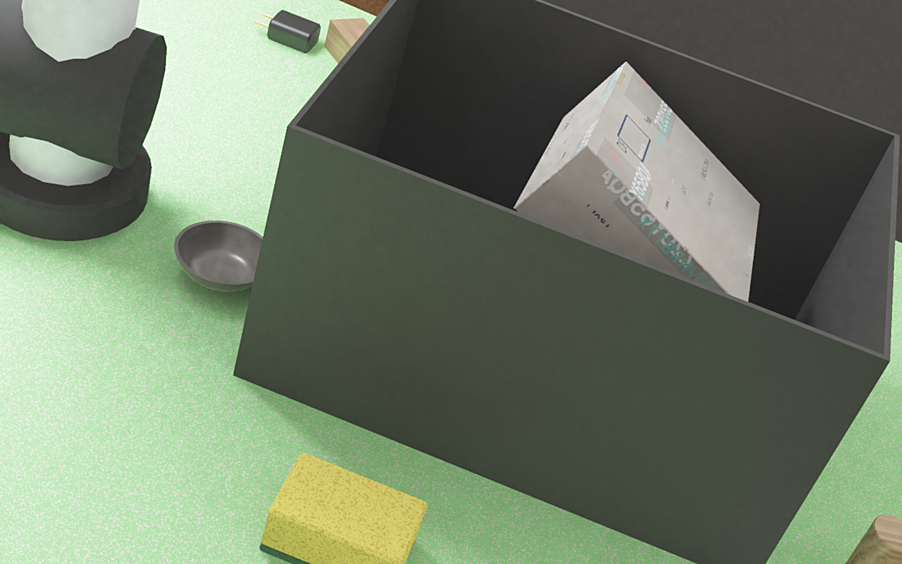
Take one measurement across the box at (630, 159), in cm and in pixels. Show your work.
Physical span ≈ 17.6 cm
Edges: (556, 130), (758, 210)
Apparent span = √((758 − 556)² + (210 − 130)²) = 217 px
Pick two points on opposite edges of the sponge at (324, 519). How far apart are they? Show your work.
Physical span ≈ 9.1 cm
Edges: (275, 499), (409, 553)
Apparent span = √((409 − 275)² + (553 − 499)²) = 144 px
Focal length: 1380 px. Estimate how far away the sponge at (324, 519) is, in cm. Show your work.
Depth = focal length × physical span / apparent span = 1380 × 9.1 / 144 = 87.2 cm
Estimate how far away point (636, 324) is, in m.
0.88
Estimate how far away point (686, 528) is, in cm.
96.1
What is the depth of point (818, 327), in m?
1.08
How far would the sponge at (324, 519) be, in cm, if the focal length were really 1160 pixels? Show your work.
Depth = focal length × physical span / apparent span = 1160 × 9.1 / 144 = 73.3 cm
